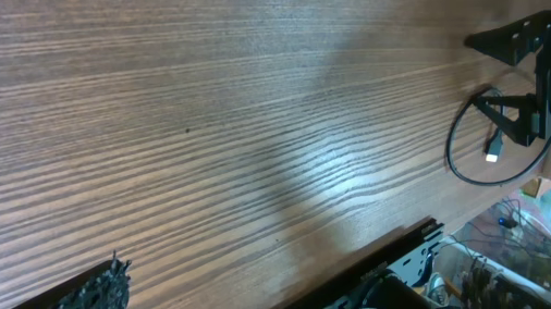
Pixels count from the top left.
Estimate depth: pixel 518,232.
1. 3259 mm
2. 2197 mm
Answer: 2
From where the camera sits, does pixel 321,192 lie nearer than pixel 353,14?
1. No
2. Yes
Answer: 1
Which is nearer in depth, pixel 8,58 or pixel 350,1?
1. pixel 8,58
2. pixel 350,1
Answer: 1
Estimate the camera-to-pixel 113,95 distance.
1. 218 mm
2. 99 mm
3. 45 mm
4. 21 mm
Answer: 1
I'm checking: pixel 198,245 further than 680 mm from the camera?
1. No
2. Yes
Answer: 1
